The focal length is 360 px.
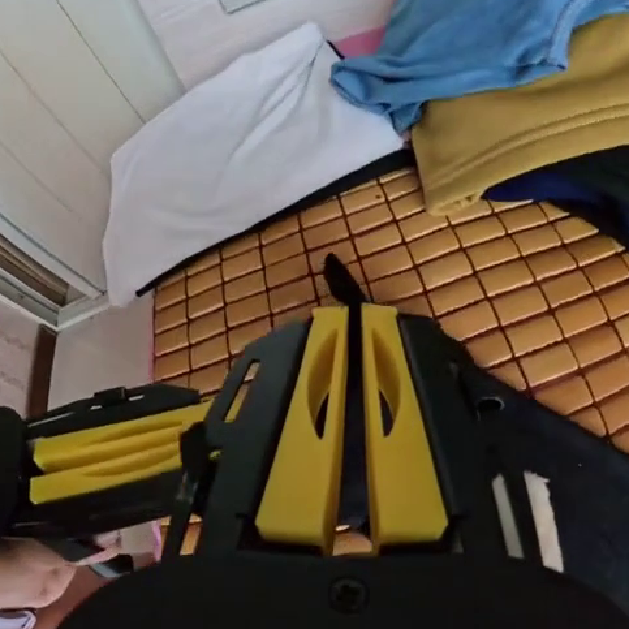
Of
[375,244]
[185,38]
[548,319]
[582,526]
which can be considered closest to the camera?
[582,526]

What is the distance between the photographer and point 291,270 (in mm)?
306

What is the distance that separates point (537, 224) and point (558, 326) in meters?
0.091

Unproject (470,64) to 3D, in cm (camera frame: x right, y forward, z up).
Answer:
(10.8, 20.7, 17.9)

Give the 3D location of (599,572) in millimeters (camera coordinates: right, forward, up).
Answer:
(166, 142, -158)

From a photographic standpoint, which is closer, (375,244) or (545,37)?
(545,37)

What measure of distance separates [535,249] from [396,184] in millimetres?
136

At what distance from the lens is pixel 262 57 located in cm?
36.5

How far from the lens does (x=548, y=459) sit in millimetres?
184

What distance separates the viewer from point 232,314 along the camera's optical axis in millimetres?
305

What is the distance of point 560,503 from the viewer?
170 millimetres

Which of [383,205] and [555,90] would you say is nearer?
[555,90]

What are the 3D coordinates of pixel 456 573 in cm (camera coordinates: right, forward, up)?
(2.0, 4.4, -4.0)

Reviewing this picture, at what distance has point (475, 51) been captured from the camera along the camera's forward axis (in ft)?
0.667

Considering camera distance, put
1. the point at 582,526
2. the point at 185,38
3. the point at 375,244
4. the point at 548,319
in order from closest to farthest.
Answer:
the point at 582,526, the point at 548,319, the point at 375,244, the point at 185,38

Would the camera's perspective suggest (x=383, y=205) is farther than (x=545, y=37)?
Yes

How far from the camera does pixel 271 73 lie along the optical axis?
0.355 meters

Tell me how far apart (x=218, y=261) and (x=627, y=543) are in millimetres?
390

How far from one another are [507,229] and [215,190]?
27.4 centimetres

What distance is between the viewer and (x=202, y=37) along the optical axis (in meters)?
0.460

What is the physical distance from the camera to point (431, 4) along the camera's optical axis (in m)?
0.221

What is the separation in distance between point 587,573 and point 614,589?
0.077 feet

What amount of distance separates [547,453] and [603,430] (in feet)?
0.143
